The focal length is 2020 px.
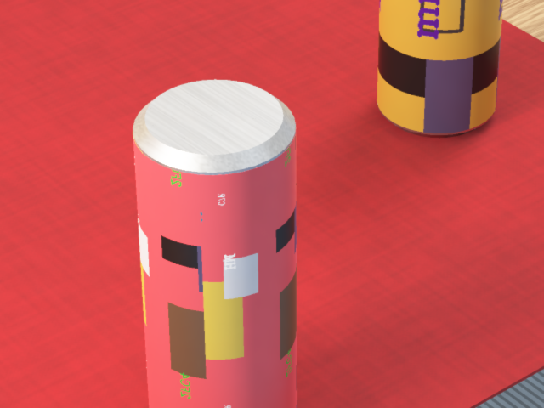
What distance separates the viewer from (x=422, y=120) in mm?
877

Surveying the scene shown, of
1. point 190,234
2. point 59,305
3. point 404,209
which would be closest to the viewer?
point 190,234

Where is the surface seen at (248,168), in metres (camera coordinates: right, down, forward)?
(-0.007, -0.011, 0.638)

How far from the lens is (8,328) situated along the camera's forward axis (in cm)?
78.0

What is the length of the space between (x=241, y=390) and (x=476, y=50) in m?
0.235

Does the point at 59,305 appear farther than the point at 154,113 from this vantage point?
Yes

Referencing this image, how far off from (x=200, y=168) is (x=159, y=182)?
1.7 cm

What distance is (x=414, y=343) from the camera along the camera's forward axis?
77.0cm

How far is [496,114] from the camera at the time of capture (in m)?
0.901

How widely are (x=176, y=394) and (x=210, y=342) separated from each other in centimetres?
3.0

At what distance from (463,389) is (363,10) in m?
0.283

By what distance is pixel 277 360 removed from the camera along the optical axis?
69.1 centimetres

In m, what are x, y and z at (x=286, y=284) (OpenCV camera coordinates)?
(0.005, 0.027, 0.678)

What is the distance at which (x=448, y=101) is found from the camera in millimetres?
870

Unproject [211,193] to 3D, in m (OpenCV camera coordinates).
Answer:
(-0.019, -0.003, 0.640)

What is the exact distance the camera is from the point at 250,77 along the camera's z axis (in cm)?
92.8

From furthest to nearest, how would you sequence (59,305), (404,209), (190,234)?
(404,209)
(59,305)
(190,234)

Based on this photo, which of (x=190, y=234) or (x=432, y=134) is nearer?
(x=190, y=234)

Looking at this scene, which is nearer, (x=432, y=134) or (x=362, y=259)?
(x=362, y=259)

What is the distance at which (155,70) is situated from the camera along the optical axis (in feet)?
3.066

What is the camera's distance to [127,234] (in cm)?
83.0

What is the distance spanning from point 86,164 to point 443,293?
174 mm
